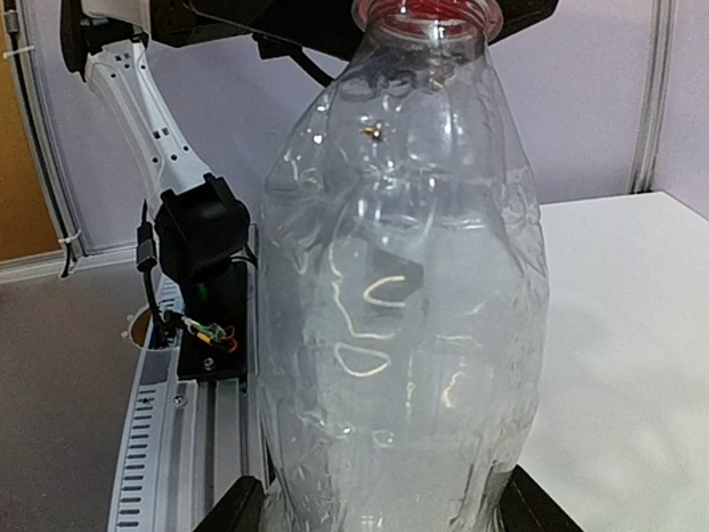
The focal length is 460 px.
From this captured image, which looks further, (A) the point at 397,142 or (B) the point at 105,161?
(B) the point at 105,161

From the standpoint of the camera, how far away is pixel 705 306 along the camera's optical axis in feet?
1.417

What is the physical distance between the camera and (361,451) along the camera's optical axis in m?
0.067

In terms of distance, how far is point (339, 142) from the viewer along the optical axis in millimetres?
77

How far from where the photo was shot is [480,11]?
8.4 centimetres

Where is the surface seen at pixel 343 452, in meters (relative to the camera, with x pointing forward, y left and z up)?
(0.067, 0.002, -0.029)

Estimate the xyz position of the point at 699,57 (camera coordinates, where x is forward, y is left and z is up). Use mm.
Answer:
(563, -580, 348)

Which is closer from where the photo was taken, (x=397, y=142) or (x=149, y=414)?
(x=397, y=142)

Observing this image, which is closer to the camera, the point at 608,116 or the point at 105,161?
the point at 105,161

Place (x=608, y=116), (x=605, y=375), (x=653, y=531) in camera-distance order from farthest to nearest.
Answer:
(x=608, y=116), (x=605, y=375), (x=653, y=531)

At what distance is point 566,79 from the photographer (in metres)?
0.646

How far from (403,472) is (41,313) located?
633 millimetres

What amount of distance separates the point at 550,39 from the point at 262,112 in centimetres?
45.0

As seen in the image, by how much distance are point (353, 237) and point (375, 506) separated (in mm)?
43

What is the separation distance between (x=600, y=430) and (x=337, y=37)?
35.6 cm

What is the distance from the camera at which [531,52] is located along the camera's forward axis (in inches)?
24.13

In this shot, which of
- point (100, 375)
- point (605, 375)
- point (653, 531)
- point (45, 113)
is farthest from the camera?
point (45, 113)

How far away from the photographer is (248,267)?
18.90 inches

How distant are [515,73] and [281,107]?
14.04 inches

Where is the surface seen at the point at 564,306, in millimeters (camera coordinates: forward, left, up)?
(470, -232, -46)

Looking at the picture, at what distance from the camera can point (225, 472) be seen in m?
0.325

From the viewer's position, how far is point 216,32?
0.254 meters

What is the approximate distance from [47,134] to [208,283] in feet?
1.177
